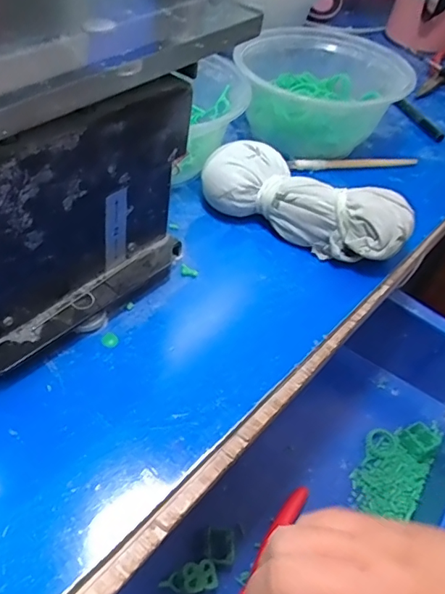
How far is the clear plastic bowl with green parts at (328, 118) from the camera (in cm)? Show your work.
Edges: (239, 69), (415, 71)
Actual size ≈ 14.3 cm
Size in the image = √((415 - 239)² + (71 - 69)²) = 176 px
Focal length ≈ 500 px
Depth = focal length · actual size / size in the image = 500 · 14.3 / 176 = 40.6 cm
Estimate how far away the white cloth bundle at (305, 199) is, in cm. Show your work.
Edges: (203, 167), (406, 242)
Actual size ≈ 14.5 cm
Size in the image = √((406 - 203)² + (242 - 167)²) = 216 px
Depth = focal length · actual size / size in the image = 500 · 14.5 / 216 = 33.6 cm
